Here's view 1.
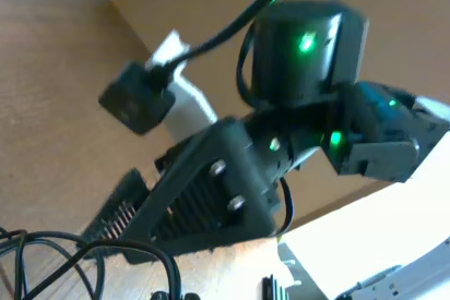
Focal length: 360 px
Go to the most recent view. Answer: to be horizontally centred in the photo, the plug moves right.
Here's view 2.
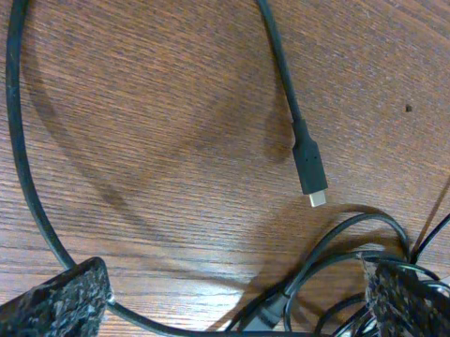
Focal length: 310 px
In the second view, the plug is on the right.
